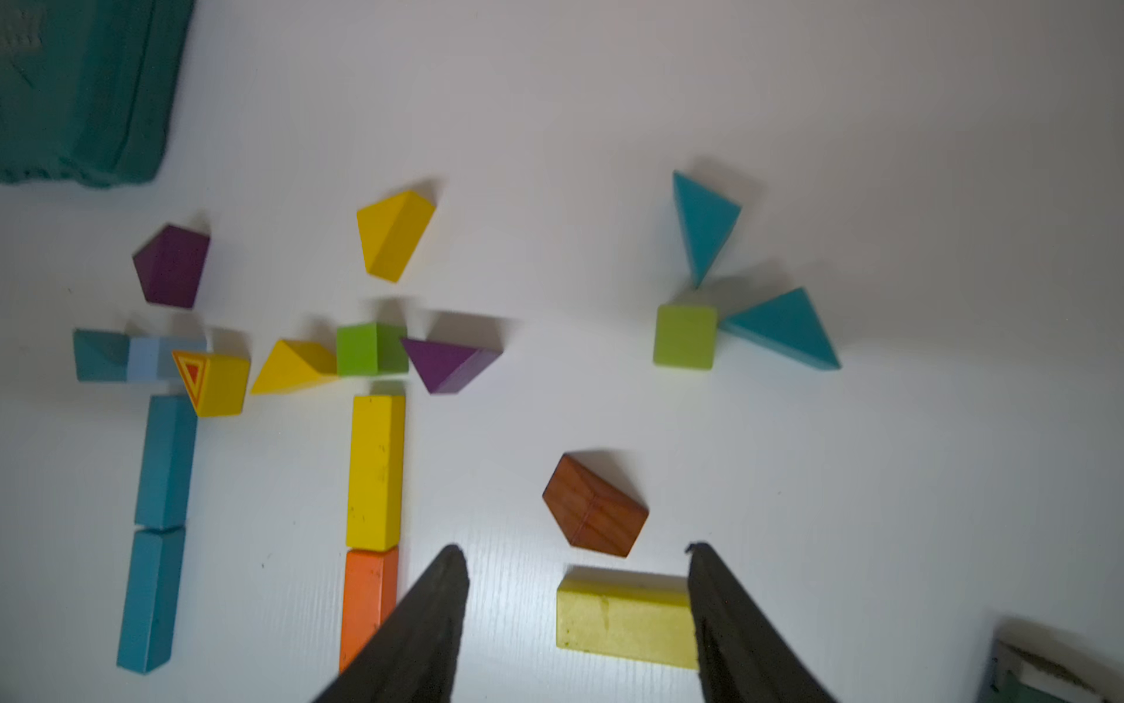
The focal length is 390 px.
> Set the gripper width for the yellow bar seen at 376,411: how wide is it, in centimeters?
3.2 centimeters
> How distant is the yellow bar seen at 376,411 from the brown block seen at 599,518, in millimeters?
154 millimeters
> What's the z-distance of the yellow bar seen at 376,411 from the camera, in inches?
10.0 inches
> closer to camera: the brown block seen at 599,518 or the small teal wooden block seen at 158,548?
The brown block
